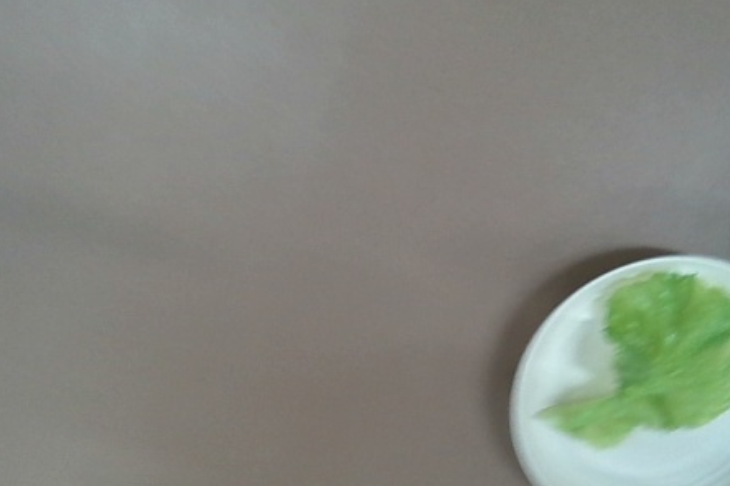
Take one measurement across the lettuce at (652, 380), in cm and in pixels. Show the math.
Actual size ≈ 14.0 cm
Endpoints: (615, 443), (710, 285)
Size in the image = √((710 - 615)² + (443 - 285)²) = 184 px
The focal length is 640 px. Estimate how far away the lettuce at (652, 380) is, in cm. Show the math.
Depth = focal length · actual size / size in the image = 640 · 14.0 / 184 = 48.7 cm
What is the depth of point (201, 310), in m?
0.494
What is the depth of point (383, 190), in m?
0.470
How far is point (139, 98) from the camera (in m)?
0.458
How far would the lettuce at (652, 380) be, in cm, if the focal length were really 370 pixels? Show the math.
Depth = focal length · actual size / size in the image = 370 · 14.0 / 184 = 28.2 cm
